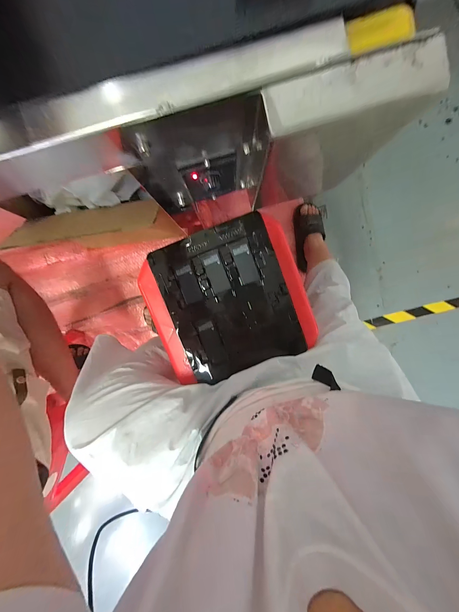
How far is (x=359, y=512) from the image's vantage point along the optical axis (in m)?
0.141

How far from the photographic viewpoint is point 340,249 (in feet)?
3.200

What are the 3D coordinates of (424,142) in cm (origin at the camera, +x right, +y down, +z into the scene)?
(67.1, -56.6, 79.5)

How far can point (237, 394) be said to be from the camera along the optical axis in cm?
39.6

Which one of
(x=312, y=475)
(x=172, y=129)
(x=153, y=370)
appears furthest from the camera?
(x=153, y=370)

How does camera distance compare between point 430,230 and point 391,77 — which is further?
point 430,230

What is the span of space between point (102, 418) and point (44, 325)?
13.92 inches

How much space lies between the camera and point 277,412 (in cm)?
22.2

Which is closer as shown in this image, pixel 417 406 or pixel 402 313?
pixel 417 406

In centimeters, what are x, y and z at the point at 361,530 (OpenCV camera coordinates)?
(7.8, 13.1, 13.5)

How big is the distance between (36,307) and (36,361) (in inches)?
5.14

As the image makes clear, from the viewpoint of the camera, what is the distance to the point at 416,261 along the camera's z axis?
3.182 ft

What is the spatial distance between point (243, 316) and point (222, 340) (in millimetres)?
62

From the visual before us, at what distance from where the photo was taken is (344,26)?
0.150 meters

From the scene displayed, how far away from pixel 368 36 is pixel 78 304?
103.7cm

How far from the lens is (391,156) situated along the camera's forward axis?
90.0 cm

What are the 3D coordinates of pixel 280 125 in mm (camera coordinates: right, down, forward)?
(35, -124, 158)

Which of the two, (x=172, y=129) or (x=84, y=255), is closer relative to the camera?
(x=172, y=129)

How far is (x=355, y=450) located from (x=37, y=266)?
107.2 centimetres

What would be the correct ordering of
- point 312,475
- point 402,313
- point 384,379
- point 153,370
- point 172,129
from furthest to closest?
point 402,313 > point 153,370 > point 384,379 > point 172,129 > point 312,475

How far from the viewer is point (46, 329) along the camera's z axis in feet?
1.878

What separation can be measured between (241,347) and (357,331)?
0.840 ft

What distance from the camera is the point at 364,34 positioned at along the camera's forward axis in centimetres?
14.9
